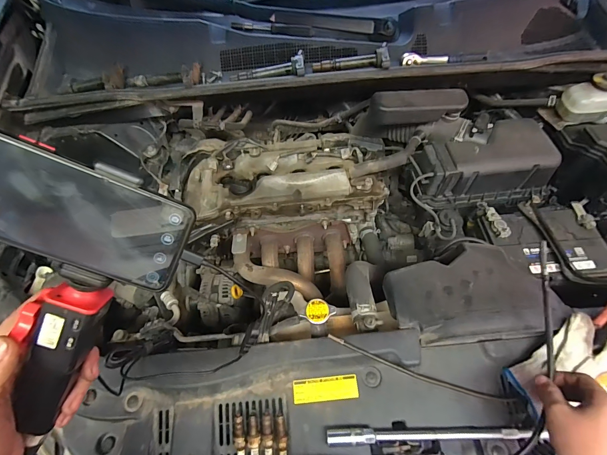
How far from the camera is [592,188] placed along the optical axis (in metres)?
0.768

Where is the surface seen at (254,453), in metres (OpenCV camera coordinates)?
(-0.070, 0.323, 0.448)

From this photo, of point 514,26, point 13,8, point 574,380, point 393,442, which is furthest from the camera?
point 13,8

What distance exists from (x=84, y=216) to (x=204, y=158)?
0.692 meters

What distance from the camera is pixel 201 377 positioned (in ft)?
1.528

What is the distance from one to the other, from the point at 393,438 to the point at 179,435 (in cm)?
30.7

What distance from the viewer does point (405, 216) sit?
1.070 m

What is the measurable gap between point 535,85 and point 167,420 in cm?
111.2

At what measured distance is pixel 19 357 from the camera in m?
0.229

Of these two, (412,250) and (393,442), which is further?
(412,250)

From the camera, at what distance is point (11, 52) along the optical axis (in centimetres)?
80.7

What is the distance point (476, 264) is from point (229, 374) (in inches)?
17.51

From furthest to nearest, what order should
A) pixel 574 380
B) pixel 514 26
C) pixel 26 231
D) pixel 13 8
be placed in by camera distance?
pixel 13 8, pixel 514 26, pixel 574 380, pixel 26 231

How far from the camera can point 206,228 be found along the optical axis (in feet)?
2.509

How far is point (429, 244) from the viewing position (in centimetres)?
76.6

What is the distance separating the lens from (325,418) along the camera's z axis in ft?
1.509

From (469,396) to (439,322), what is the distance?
0.369 ft

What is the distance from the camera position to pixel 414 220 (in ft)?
3.482

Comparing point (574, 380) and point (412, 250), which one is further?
point (412, 250)

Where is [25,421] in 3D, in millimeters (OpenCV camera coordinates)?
(-230, 161, 259)

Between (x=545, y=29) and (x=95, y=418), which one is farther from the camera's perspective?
(x=545, y=29)

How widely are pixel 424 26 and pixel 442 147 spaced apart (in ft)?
0.925

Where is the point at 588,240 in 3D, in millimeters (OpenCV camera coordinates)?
(660, 30, 726)
